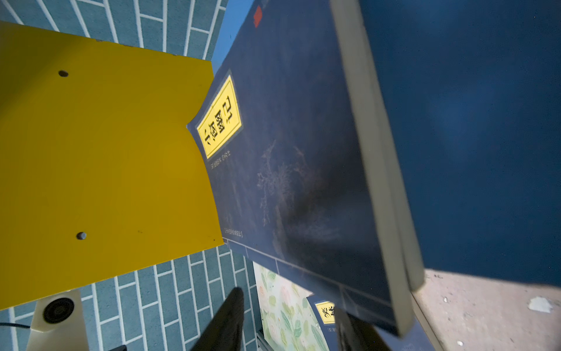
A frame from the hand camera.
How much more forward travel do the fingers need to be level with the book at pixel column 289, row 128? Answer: 27 millimeters.
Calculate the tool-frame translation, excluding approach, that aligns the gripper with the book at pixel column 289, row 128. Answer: Right 3 millimeters / up 68 millimeters.
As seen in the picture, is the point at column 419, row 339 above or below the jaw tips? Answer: Below.
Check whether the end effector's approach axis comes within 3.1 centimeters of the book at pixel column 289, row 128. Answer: no
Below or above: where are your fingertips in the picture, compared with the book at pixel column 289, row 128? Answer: Below.
